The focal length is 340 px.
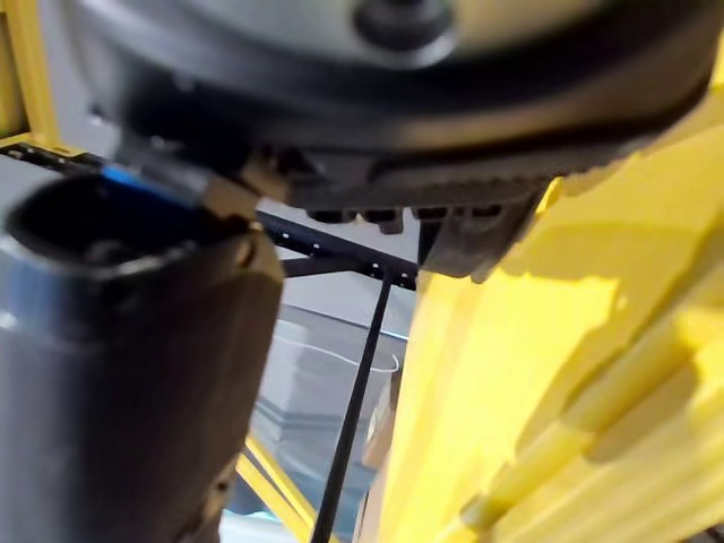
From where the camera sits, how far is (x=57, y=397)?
40mm

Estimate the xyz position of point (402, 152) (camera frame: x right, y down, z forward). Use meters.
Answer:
(0.005, -0.020, 0.053)

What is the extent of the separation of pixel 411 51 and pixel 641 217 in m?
0.091

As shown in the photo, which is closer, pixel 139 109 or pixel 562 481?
pixel 139 109

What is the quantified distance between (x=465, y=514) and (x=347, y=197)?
0.124m

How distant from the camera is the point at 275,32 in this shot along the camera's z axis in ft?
0.139

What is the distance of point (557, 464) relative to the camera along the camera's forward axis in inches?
3.80

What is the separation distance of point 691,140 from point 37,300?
0.138m

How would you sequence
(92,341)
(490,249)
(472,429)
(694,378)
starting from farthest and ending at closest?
(472,429)
(490,249)
(694,378)
(92,341)

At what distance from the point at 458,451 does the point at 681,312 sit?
0.379ft

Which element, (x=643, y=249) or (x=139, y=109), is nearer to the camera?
(x=139, y=109)

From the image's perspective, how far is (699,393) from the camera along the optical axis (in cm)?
6.6

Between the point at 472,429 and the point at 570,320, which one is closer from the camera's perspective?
the point at 570,320

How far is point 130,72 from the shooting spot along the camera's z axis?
0.147 feet

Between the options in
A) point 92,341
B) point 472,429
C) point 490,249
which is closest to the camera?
point 92,341

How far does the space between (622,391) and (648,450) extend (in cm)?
1.4

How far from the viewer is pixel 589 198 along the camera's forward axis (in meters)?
0.125

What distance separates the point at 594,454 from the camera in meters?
0.085

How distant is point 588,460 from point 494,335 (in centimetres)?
8.1

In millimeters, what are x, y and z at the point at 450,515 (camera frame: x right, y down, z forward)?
(33, 98, 142)

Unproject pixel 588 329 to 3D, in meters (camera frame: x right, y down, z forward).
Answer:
(0.064, 0.015, 0.101)

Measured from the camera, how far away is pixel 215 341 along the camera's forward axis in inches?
1.97

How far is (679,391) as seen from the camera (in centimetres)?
7.0
